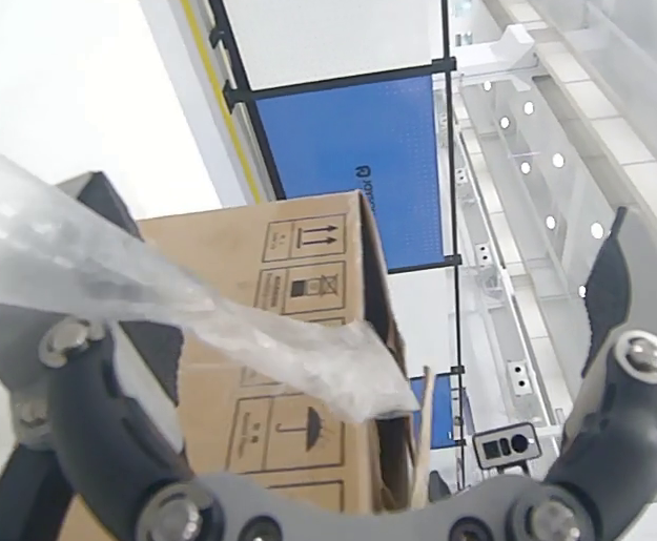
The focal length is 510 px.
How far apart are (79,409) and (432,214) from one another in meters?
3.120

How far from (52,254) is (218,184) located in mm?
2322

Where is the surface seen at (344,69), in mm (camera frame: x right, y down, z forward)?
(76, -992, 2380)

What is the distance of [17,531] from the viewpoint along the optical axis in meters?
0.081

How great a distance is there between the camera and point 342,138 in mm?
2685

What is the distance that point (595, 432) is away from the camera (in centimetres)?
7.5

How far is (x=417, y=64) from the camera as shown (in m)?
2.354

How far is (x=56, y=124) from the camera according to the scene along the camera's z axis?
0.287 metres

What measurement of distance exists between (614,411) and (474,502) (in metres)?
0.028

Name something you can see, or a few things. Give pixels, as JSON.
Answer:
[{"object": "clear tape strip", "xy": [251, 334]}]

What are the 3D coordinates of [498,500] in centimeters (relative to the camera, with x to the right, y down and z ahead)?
(2.1, 2.9, 6.6)

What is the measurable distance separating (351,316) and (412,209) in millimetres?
2876

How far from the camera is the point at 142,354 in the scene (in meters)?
0.096

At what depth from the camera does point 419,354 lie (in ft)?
13.785

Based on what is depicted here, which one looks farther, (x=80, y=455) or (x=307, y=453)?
(x=307, y=453)

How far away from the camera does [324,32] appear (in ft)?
7.332

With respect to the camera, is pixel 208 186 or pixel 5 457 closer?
pixel 5 457

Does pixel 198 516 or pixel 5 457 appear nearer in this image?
pixel 198 516
